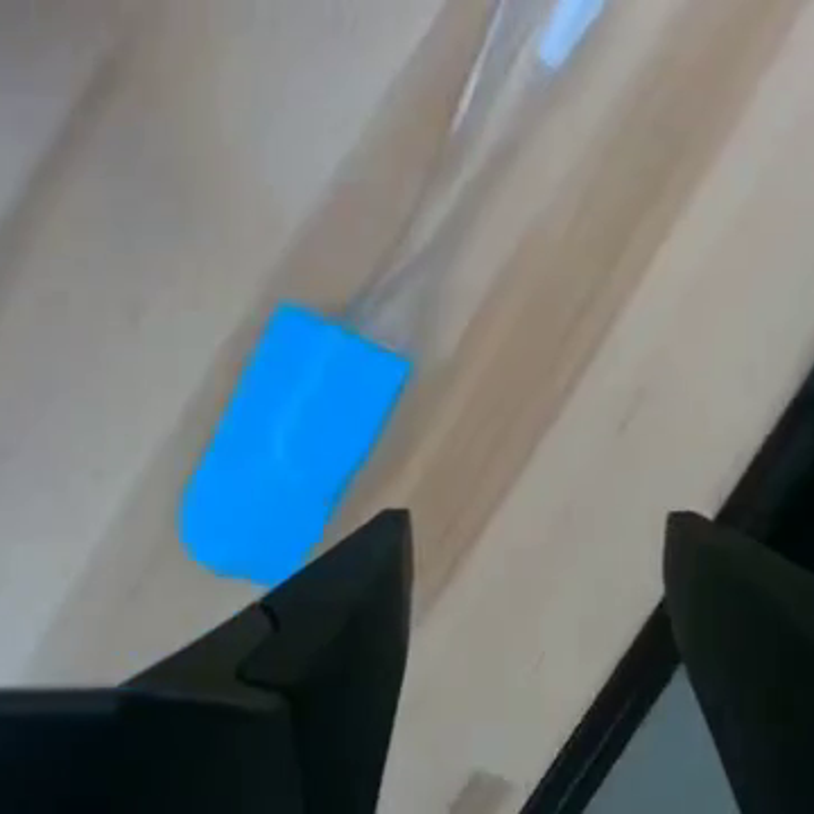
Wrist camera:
Q: Work out how far left or right the blue-headed spatula @ (288, 442) is from the claw. (Unit: metres) Answer in JSON. Count right as positive.
A: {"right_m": -0.052}
Q: What advance is still needed to bring the fingertips level with the blue-headed spatula @ (288, 442) (metres)? Answer in JSON.
A: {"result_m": 0.054}
